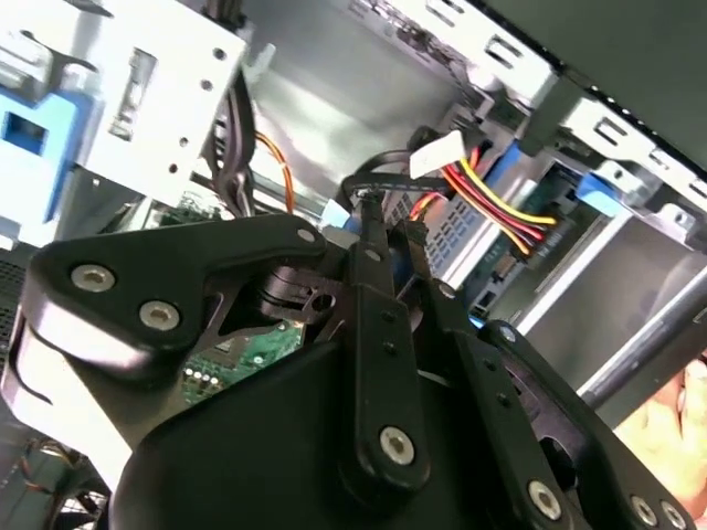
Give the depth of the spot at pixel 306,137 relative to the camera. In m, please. about 0.301 metres
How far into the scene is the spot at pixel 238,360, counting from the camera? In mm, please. about 365 millimetres
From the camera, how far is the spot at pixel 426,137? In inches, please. about 10.7 inches
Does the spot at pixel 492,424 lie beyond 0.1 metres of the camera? no
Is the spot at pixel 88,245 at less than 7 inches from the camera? yes
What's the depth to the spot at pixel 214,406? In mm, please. about 65 millimetres
